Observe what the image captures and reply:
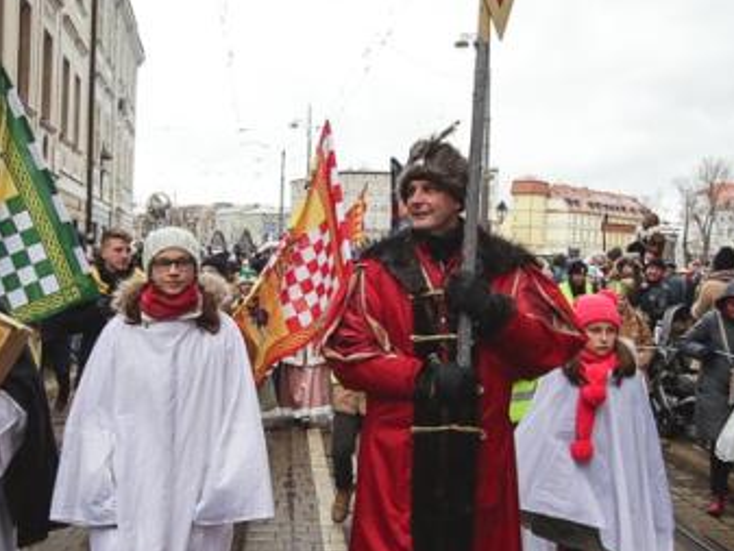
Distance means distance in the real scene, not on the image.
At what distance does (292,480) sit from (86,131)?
24.4m

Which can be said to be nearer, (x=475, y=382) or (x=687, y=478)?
(x=475, y=382)

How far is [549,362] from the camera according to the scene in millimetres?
3218

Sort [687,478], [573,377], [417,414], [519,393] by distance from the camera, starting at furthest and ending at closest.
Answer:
[687,478]
[519,393]
[573,377]
[417,414]

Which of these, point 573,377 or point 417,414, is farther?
point 573,377

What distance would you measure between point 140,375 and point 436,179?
4.38ft

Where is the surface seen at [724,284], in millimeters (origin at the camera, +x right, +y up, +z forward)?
(3266, -84, 7867)

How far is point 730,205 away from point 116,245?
2836 inches

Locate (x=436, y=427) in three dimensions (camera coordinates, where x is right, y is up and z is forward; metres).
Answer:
(0.25, -0.53, 3.05)

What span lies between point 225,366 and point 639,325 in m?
2.41

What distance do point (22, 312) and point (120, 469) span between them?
2262mm

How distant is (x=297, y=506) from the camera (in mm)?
6553

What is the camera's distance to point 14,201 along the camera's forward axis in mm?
5234

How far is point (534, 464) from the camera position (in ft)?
12.7

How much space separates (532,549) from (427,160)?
1894mm

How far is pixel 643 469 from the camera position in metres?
3.92

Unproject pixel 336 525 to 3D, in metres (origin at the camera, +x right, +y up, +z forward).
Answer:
(-0.20, -1.72, 6.01)

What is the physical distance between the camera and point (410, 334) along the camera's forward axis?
319cm

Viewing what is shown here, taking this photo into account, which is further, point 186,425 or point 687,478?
point 687,478

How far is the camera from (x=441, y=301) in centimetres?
320

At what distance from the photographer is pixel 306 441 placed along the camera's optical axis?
29.9 feet

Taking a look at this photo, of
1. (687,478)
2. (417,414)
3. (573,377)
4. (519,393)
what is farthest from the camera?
(687,478)

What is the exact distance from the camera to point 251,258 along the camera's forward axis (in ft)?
82.8
